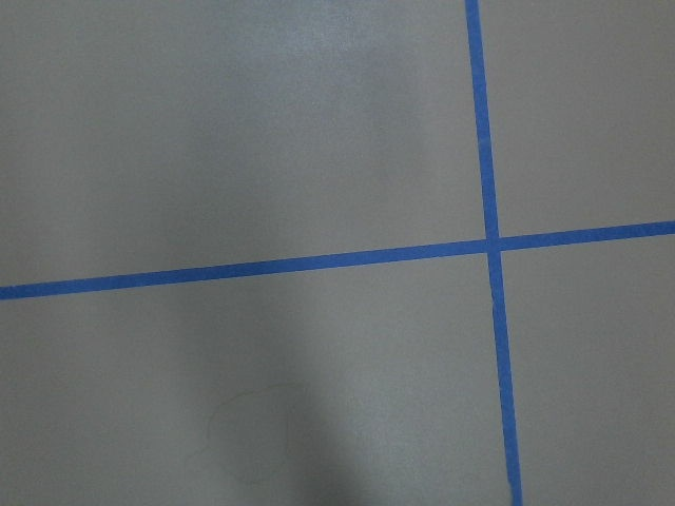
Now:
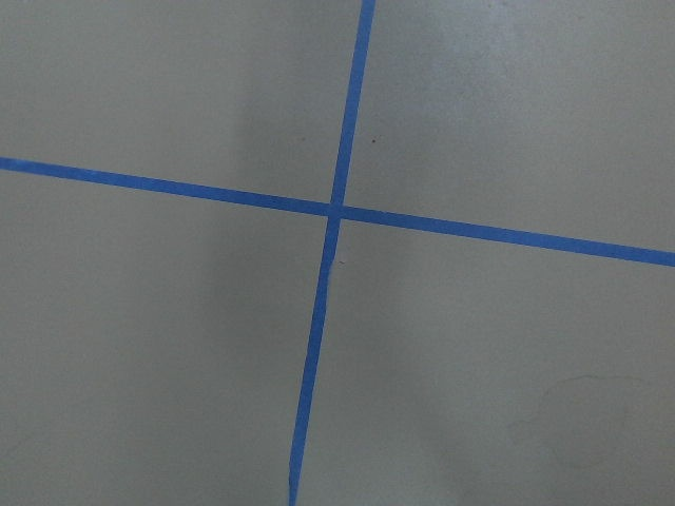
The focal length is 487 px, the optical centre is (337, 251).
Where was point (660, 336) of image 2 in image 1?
[298, 338]
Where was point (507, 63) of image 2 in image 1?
[89, 117]
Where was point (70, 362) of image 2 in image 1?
out of view
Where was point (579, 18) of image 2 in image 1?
[144, 59]
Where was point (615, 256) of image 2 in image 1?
[237, 275]
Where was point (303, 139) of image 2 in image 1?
out of view
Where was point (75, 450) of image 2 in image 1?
out of view
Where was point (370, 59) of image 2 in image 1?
out of view
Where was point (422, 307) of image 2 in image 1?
[73, 370]
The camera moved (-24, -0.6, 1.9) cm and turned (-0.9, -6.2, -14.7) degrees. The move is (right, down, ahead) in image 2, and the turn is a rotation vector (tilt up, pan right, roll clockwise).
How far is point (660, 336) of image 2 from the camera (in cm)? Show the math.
Same point in image 1: (298, 338)
Lens distortion: small
Corrected for the turn = (298, 338) rotated by (0.9, 6.2, 14.7) degrees = (331, 324)
Disparity in x = 331 - 660 = -329 px
Pixels from centre = 331 - 337 = -6 px
Depth = (focal length * move right - pixels from centre * move ahead) / disparity = (487 * (-24) - (-6) * 1.9) / (-329) = (-11688 - (-11.4)) / (-329) = -11676.6 / (-329) = 35.5 cm
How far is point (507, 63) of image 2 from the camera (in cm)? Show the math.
Same point in image 1: (89, 117)
Lens distortion: small
Corrected for the turn = (89, 117) rotated by (0.9, 6.2, 14.7) degrees = (191, 65)
Disparity in x = 191 - 507 = -316 px
Pixels from centre = 191 - 337 = -146 px
Depth = (focal length * move right - pixels from centre * move ahead) / disparity = (487 * (-24) - (-146) * 1.9) / (-316) = (-11688 - (-277.4)) / (-316) = -11410.6 / (-316) = 36.1 cm
